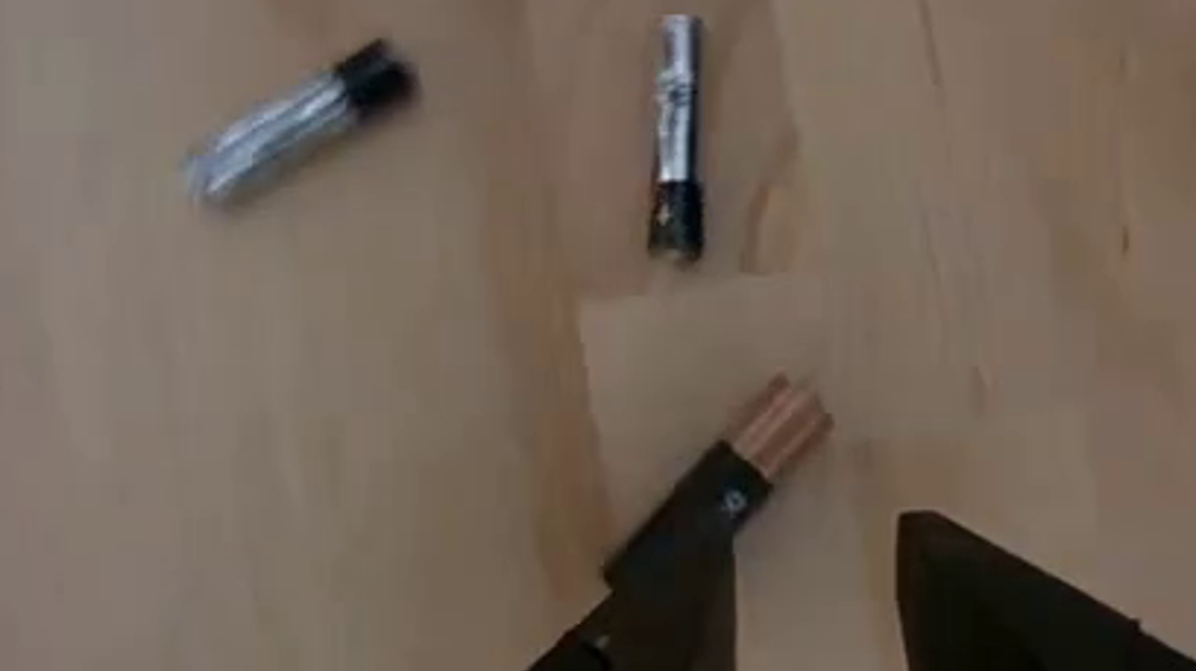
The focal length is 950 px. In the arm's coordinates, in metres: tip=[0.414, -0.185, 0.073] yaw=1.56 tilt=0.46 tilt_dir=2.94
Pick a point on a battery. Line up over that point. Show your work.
Battery: pixel (719, 484)
Where the gripper would land: (751, 526)
Gap right in the picture ≈ -0.006 m
Gap up in the picture ≈ 0.008 m
Picture right, in the arm's axes = (cos(yaw), sin(yaw)) = (cos(1.56), sin(1.56)) = (0.011, 1.000)
Picture up, in the arm's axes = (-sin(yaw), cos(yaw)) = (-1.000, 0.011)
Move = gap right · picture right + gap up · picture up = -0.006 · (0.011, 1.000) + 0.008 · (-1.000, 0.011) = (-0.008, -0.006) m
New position = tip + move = (0.414, -0.185) + (-0.008, -0.006) = (0.406, -0.191) m
Length of the move = √((-0.008)² + (-0.006)²) = 0.010 m
Lined up before the move (within 0.02 m)? 0.010 < 0.02, so yes
